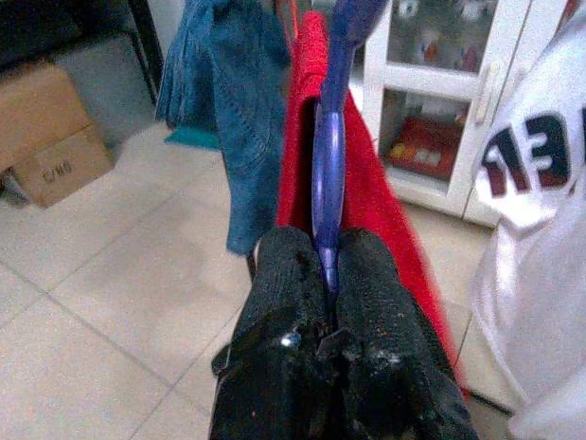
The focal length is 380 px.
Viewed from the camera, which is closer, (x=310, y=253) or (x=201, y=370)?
(x=310, y=253)

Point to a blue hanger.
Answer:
(327, 155)

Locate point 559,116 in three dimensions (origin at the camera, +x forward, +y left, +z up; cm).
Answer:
(43.2, -30.3, 11.8)

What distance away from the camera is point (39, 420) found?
33.62 inches

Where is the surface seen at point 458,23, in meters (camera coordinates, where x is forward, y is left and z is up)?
(0.884, -0.386, 0.458)

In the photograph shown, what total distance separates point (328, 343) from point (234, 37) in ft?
1.44

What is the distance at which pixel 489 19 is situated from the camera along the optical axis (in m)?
0.84

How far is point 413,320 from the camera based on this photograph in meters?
0.06

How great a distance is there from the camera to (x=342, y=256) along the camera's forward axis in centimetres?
8.3

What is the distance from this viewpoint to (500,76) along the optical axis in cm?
86.8

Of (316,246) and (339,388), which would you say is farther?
(316,246)

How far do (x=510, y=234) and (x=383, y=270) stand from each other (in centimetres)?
53.7

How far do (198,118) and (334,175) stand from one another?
475 mm

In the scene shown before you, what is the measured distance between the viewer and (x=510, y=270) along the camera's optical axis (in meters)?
0.54

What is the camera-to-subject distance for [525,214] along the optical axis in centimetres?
49.2

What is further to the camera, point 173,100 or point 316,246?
point 173,100

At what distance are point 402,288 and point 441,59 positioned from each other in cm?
102.8

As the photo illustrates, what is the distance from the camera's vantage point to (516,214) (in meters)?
0.50
